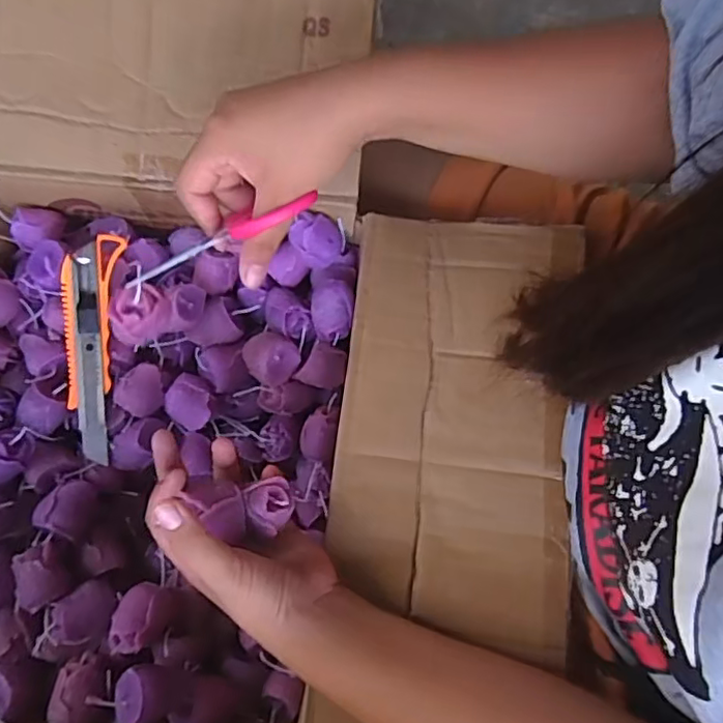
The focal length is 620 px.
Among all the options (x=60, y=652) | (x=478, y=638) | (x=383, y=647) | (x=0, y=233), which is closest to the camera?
(x=383, y=647)

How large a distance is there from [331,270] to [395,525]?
197 mm

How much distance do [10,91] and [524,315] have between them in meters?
0.409

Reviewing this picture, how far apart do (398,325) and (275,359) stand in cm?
9.7

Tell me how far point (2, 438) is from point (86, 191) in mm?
197

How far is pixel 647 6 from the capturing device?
4.254ft

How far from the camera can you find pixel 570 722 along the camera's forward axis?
0.312m

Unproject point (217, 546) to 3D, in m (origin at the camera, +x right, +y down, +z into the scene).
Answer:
(-0.076, 0.097, 0.324)

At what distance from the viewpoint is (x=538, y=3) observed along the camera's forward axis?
1.201m

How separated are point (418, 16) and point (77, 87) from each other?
918mm

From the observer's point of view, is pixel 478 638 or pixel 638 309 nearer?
pixel 638 309

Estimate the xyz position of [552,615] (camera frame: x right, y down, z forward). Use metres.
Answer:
(0.116, 0.155, 0.382)

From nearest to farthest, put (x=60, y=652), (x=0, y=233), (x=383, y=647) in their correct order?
(x=383, y=647), (x=60, y=652), (x=0, y=233)

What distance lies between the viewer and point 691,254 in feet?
0.788

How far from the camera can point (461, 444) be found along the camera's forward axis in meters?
0.417

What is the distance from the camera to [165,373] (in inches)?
19.03

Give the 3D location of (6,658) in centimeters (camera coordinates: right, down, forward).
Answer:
(-24.8, 20.7, 42.6)

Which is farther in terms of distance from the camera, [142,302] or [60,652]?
[60,652]

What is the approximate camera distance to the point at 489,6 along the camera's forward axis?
1.191m

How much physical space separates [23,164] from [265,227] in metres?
0.254

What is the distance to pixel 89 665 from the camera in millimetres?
416

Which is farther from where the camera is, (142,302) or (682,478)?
(142,302)

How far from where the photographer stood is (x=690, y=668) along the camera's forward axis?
242mm
